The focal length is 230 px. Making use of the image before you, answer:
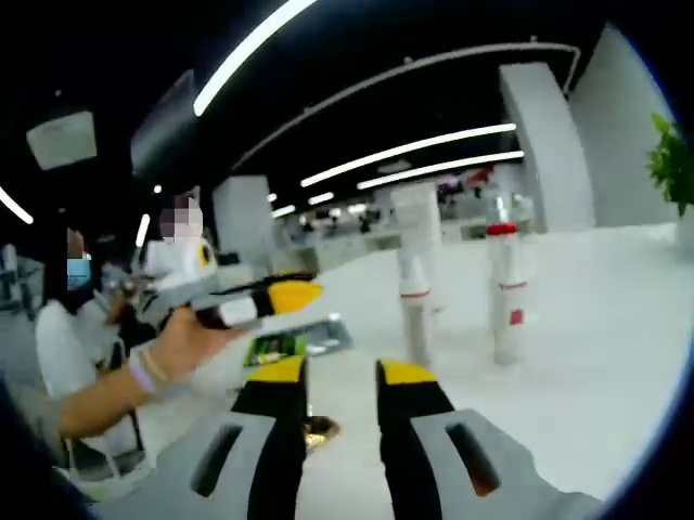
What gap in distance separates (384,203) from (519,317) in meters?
4.879

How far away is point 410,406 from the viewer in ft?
0.225

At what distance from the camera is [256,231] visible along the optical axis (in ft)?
13.623

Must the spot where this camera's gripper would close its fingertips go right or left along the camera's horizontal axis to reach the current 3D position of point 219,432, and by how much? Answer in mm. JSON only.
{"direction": "left", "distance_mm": 50}

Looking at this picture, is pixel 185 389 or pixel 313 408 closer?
pixel 313 408

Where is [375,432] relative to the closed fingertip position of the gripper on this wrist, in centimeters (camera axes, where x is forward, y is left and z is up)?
(1.9, -1.4, -8.4)

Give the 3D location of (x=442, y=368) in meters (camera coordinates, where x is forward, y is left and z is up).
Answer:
(0.209, -0.104, -0.116)

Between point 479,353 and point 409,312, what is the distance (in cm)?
10.6

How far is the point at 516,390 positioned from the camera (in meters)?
0.136

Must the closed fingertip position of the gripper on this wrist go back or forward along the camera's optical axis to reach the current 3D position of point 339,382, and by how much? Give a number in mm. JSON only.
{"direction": "forward", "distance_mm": 99}

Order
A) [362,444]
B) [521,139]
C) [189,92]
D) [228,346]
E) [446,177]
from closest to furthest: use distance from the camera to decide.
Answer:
[362,444] → [228,346] → [189,92] → [521,139] → [446,177]

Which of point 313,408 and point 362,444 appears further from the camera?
point 313,408

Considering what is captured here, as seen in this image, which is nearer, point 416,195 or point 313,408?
point 313,408

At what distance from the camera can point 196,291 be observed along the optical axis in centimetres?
20.5

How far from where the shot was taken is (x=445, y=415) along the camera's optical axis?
0.060 meters

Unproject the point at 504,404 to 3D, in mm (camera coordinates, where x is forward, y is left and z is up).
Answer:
(128, -134, -121)

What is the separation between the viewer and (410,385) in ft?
0.272

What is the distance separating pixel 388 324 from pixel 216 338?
0.821 ft

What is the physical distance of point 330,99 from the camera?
2509 millimetres

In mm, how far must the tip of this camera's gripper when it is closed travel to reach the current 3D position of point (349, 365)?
149

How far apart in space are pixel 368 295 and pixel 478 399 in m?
0.379

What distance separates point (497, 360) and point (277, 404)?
21.5 centimetres

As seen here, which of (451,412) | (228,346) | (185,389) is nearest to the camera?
(451,412)

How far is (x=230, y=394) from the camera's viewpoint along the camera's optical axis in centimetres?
21.6

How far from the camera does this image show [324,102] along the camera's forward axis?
8.412 ft

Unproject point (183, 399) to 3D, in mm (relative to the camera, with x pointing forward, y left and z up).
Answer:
(199, 204, -177)

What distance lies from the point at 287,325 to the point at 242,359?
0.415 ft
